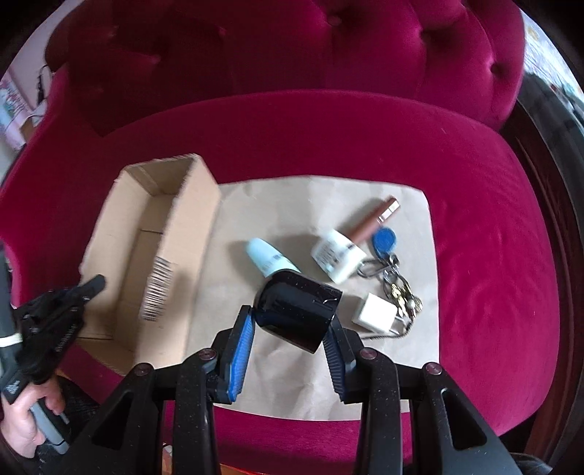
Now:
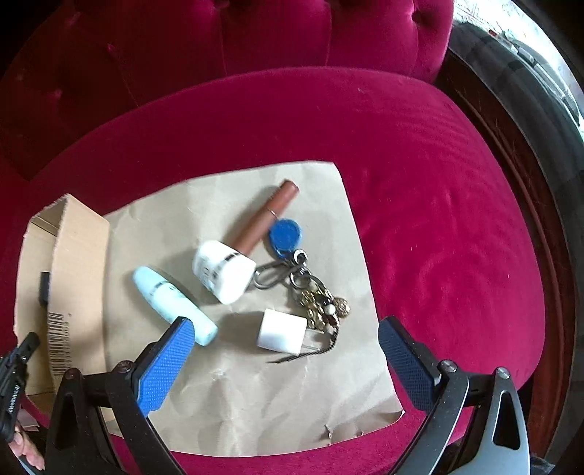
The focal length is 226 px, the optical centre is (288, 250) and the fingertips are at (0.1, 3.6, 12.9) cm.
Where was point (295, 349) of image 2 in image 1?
[385, 329]
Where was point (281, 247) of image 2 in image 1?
[381, 248]
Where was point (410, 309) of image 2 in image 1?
[461, 319]
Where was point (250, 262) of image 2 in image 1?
[363, 254]
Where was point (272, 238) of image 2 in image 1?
[375, 240]
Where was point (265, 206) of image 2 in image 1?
[375, 214]
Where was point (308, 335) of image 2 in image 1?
[393, 321]
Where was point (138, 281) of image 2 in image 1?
[252, 250]
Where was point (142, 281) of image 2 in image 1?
[258, 250]
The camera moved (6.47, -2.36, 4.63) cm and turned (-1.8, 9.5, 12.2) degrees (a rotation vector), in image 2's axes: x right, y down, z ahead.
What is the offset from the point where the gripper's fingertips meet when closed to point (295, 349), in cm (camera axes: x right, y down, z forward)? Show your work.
In image 1: (385, 329)
Lens distortion: too large to triangulate
Depth by eye ≈ 15.5 cm
Right of the camera ≈ 0.5 cm
Down from the camera ≈ 7.2 cm
Offset = (right, down, depth) − fingertips = (0.5, 7.2, 15.5) − (0.1, 3.6, 12.9) = (0.4, 3.6, 2.6) cm
Would the fingertips close on that exact spot? no
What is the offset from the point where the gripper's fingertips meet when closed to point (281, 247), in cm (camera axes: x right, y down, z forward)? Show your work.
In image 1: (381, 248)
Lens distortion: too large to triangulate
Depth by eye ≈ 19.3 cm
Right of the camera = (x − centre x) × depth / focal length = (281 − 288) × 19.3 / 226 = -0.6 cm
Down from the camera = (y − centre y) × depth / focal length = (247 − 250) × 19.3 / 226 = -0.3 cm
Offset = (right, down, depth) − fingertips = (-0.6, -0.3, 19.3) − (0.1, 3.6, 12.9) = (-0.7, -3.9, 6.4) cm
Would the fingertips close on that exact spot? no
